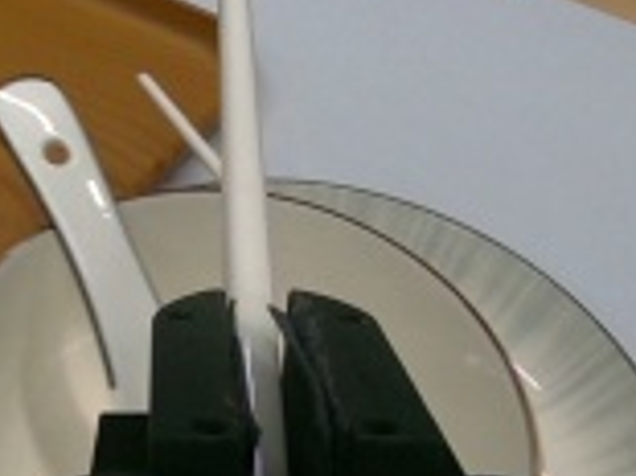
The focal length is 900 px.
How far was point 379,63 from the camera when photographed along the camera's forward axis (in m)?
0.373

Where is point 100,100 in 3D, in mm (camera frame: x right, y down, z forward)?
(-80, -50, 324)

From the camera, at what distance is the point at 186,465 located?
0.075 meters

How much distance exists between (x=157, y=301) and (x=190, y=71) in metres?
0.172

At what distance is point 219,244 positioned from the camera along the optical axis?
200 millimetres

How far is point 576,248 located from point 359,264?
0.144 metres

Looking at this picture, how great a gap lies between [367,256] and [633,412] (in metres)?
0.088

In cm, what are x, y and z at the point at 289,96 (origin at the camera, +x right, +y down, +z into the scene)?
(-1.3, -5.3, 34.9)

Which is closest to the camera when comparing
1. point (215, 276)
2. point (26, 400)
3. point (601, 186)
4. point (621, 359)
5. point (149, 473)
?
point (149, 473)

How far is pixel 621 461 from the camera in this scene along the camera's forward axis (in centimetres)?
23.2

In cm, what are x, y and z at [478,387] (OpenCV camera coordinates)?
(3.1, 3.0, 18.3)

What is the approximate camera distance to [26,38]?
340 millimetres

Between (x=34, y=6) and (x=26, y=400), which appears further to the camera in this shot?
(x=34, y=6)

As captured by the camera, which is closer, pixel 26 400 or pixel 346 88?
pixel 26 400

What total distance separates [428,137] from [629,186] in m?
0.074

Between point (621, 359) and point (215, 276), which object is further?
point (621, 359)

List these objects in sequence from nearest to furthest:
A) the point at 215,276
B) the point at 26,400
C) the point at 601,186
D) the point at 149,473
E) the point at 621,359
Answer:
the point at 149,473 → the point at 26,400 → the point at 215,276 → the point at 621,359 → the point at 601,186

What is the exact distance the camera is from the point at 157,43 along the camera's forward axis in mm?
353

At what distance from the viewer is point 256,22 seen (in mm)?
379

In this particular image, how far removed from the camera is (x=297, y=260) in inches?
8.01

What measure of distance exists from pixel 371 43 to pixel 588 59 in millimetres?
92

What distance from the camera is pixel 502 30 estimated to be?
1.330 feet

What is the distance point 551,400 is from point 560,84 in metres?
0.176
